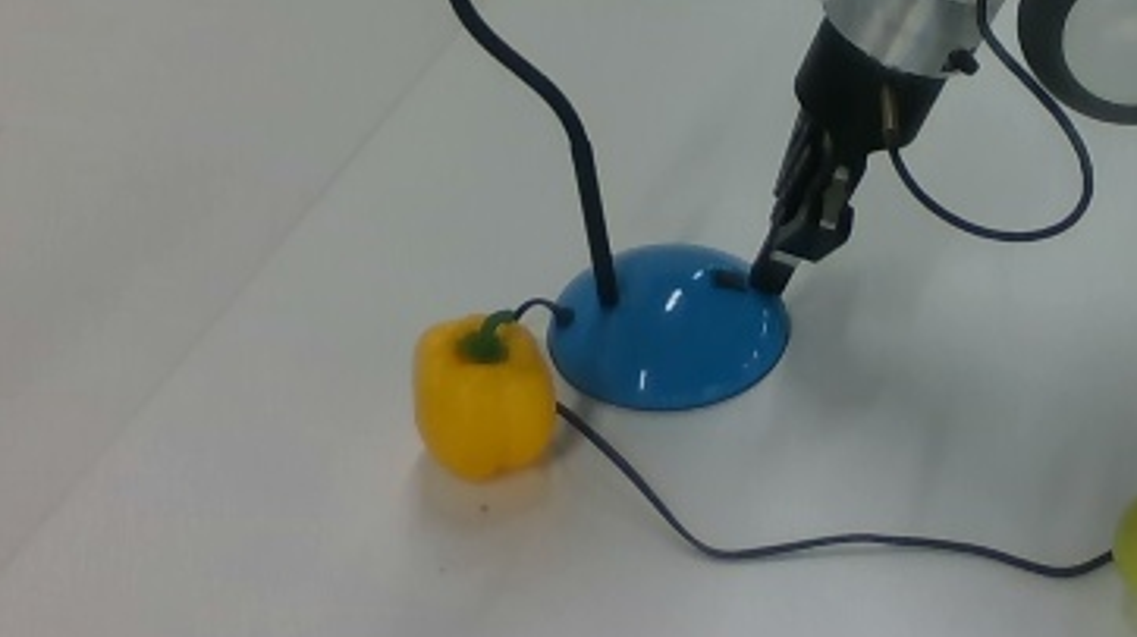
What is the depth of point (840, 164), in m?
1.018
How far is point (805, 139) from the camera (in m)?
1.062
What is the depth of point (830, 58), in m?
0.999
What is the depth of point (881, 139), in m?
1.010
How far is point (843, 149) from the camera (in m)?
1.013
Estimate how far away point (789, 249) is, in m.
1.057
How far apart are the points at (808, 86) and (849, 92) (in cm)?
2.7
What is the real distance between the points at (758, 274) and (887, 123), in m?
0.140
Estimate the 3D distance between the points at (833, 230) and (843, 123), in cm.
5.7
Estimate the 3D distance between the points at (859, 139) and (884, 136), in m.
0.013
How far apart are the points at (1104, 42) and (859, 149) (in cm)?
19.0
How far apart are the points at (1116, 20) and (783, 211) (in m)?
0.269
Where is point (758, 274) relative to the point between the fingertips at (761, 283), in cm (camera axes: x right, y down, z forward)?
-0.2, -0.6, -1.5
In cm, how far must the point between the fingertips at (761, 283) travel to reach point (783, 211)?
6.5
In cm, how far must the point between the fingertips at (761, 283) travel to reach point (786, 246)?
7.1
